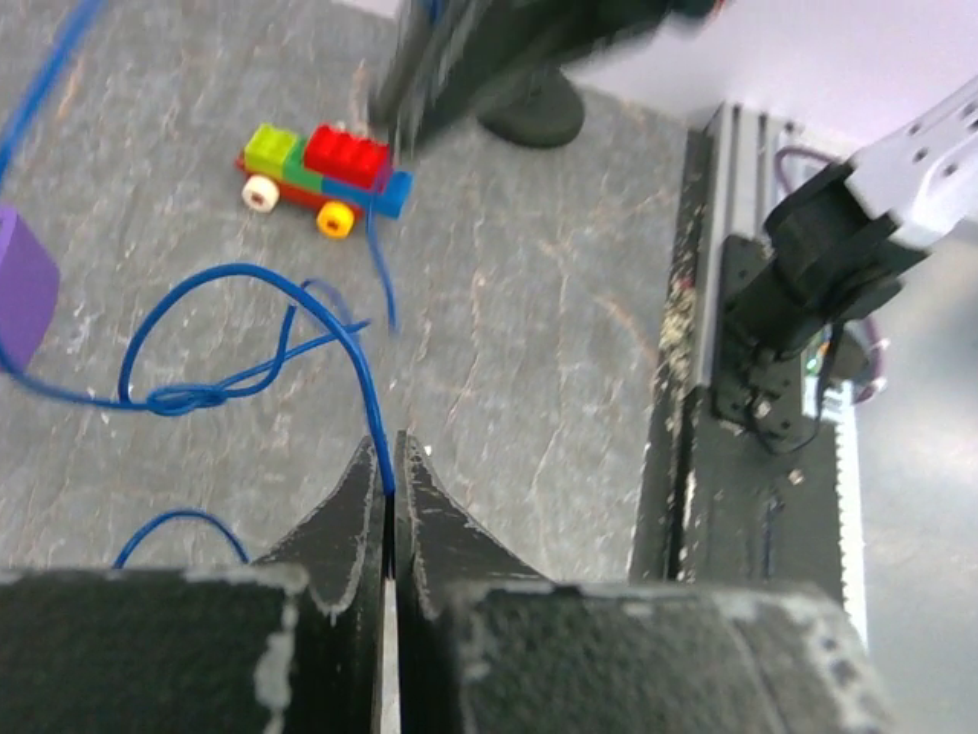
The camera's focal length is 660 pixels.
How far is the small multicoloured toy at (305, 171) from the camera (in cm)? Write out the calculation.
Actual size: about 13.0 cm
Edge pixels: (244, 150), (402, 206)
Size in the image = sqrt((402 - 244)^2 + (206 - 150)^2) = 168 px
Distance = focal length * actual size / size in the image = 660 * 13.0 / 168 = 51.1 cm
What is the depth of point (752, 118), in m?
0.710
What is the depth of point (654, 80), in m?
0.710
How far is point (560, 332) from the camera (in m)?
0.520
